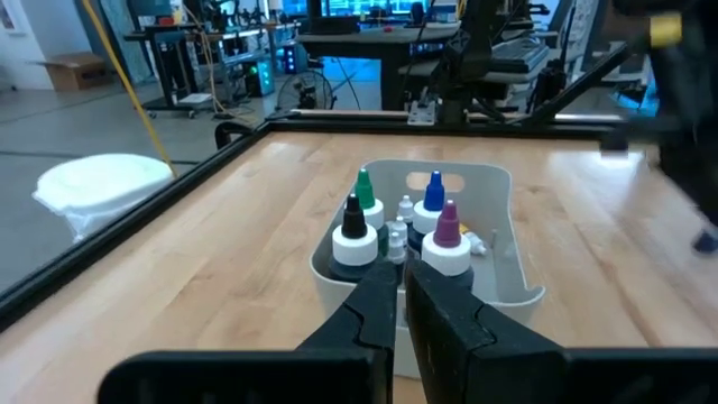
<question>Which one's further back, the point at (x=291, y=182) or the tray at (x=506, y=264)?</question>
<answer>The point at (x=291, y=182) is farther.</answer>
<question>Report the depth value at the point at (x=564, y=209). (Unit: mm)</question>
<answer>439 mm, roughly.</answer>
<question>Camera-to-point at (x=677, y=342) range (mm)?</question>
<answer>269 mm.</answer>
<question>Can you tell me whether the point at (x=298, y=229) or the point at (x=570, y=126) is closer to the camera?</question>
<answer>The point at (x=298, y=229) is closest.</answer>
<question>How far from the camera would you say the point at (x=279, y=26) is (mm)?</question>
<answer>Roughly 4201 mm from the viewpoint.</answer>
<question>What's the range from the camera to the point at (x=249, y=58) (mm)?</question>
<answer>Looks like 3741 mm.</answer>
